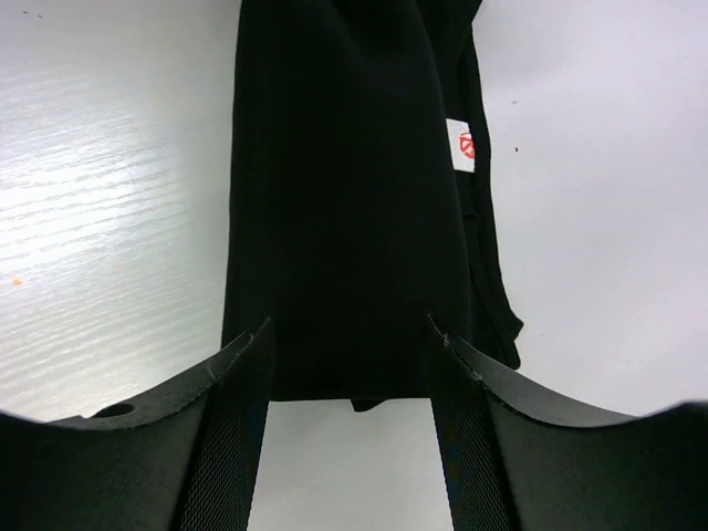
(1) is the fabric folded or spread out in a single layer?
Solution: it looks folded
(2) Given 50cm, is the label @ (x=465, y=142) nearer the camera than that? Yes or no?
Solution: yes
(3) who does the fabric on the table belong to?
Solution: can't tell from the photo
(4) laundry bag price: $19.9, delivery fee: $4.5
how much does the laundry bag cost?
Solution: $19.9
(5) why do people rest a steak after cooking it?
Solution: resting helps the meat hold on to its juices when you cut it.
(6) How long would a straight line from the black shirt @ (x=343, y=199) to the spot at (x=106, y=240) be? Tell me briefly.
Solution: roughly 10.0cm
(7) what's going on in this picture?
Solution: a piece of black fabric with a small white tag lies on a pale surface, with two dark gripper fingers at the bottom of the view.
